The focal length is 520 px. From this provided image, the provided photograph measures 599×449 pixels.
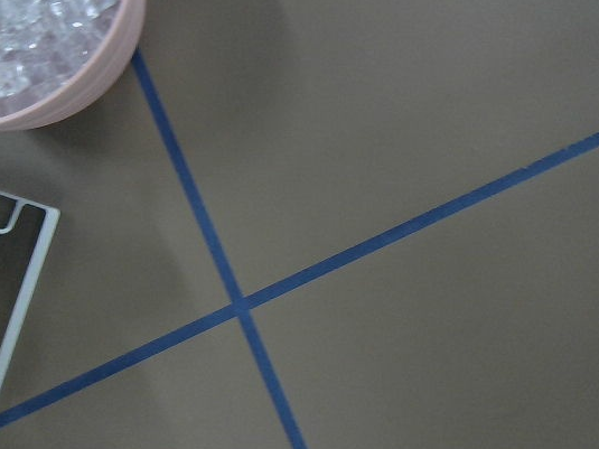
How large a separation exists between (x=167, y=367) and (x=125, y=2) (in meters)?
0.251

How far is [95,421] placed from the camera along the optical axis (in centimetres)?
39.2

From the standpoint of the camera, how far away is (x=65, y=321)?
0.399 metres

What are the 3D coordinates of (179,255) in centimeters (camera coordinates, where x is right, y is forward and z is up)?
(-9.0, 39.6, -2.3)

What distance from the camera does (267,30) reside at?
1.317 ft

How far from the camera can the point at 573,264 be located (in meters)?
0.374

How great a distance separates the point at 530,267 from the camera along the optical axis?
377mm

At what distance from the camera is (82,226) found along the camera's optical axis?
15.84 inches

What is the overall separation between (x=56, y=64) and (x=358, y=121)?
219mm

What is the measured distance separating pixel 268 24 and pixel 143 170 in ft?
0.486

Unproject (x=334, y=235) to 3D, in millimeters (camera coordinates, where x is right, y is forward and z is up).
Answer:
(26, 388, -8)

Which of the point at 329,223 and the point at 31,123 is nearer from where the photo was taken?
the point at 31,123

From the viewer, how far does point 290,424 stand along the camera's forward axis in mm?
382

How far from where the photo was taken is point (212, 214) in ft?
1.299

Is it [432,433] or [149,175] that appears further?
[149,175]

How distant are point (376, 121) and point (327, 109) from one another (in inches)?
1.52

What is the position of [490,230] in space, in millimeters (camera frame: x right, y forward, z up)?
(142, 380, -4)

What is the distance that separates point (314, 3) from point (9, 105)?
232 mm

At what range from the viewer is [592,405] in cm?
36.8

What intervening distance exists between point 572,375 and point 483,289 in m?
0.088
